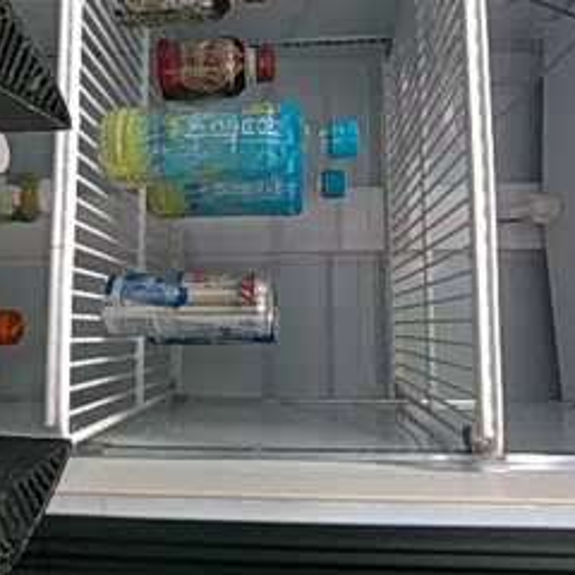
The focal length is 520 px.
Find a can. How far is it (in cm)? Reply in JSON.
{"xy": [200, 307], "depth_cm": 40.8}
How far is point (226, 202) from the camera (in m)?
0.532
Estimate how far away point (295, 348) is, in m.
0.677
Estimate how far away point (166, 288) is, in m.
0.412
